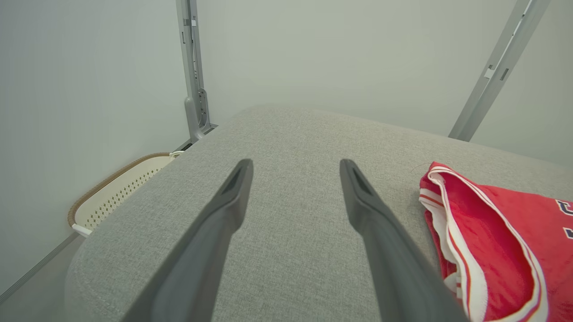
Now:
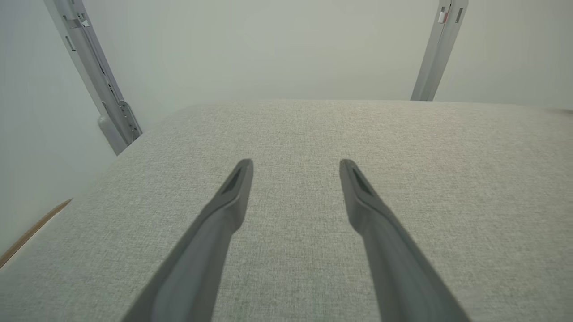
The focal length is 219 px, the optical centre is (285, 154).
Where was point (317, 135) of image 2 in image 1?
[366, 143]
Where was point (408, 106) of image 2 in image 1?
[442, 139]
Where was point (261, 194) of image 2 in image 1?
[325, 169]
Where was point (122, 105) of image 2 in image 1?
[201, 92]
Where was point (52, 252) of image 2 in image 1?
[191, 172]
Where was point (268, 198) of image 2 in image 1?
[330, 172]
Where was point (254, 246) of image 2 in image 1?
[321, 194]
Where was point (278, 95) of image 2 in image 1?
[329, 110]
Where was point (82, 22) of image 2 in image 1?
[192, 22]
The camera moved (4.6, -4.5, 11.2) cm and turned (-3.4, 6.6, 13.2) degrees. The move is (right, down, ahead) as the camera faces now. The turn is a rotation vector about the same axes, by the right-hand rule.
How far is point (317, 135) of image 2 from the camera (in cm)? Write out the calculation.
In image 1: (366, 143)
Lens distortion: small
Corrected for the turn = (366, 143) rotated by (3.4, -6.6, -13.2) degrees = (333, 116)
Parallax in y = 116 - 135 = -19 px
Pixels from centre = 116 - 154 = -38 px
Depth = (focal length * move down - pixels from centre * move ahead) / parallax = (219 * (-4.5) - (-38) * 11.2) / (-19) = (-985.5 - (-425.6)) / (-19) = -559.9 / (-19) = 29.5 cm
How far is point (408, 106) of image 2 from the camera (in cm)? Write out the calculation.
In image 1: (442, 139)
Lens distortion: small
Corrected for the turn = (442, 139) rotated by (3.4, -6.6, -13.2) degrees = (400, 97)
Parallax in y = 97 - 106 = -9 px, too small to triangulate
Depth by eye ~ 36.6 cm
